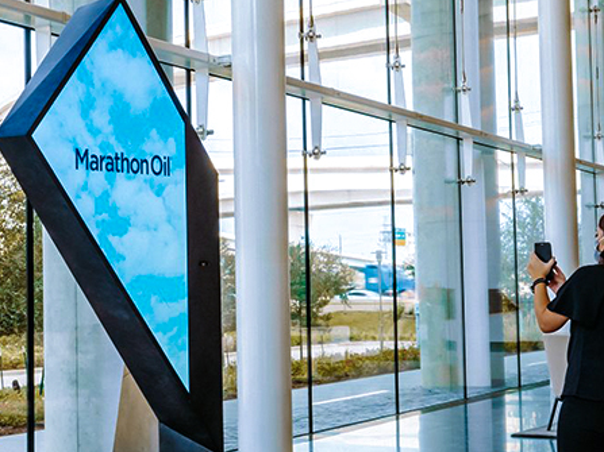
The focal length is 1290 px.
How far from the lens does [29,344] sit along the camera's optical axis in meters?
8.51

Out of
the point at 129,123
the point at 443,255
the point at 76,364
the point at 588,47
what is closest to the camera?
the point at 129,123

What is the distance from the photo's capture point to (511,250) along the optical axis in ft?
54.8

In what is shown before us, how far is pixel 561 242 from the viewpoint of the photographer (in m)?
16.1

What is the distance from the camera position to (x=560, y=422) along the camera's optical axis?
5088mm

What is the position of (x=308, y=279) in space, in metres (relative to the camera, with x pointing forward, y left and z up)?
(11.95, -0.06, -0.50)

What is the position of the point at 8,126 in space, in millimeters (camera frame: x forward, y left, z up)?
(5494, 1269, 433)

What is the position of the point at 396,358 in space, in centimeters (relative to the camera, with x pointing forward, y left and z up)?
(1366, -98, -138)

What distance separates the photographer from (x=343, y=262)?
495 inches

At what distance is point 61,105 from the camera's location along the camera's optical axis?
578cm

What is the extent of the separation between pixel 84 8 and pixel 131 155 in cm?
78

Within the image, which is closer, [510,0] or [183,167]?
[183,167]

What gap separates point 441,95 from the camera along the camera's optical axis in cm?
1500

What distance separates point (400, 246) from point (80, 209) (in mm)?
8262

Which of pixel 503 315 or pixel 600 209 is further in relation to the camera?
pixel 600 209

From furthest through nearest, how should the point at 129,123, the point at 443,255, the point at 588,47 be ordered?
the point at 588,47 → the point at 443,255 → the point at 129,123

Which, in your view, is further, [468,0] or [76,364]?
[468,0]

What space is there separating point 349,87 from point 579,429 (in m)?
7.79

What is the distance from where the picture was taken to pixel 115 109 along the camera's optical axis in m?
6.23

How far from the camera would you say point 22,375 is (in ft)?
27.6

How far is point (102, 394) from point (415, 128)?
6081 millimetres

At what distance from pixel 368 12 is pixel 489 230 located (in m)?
4.06

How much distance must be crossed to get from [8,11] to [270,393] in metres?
3.37
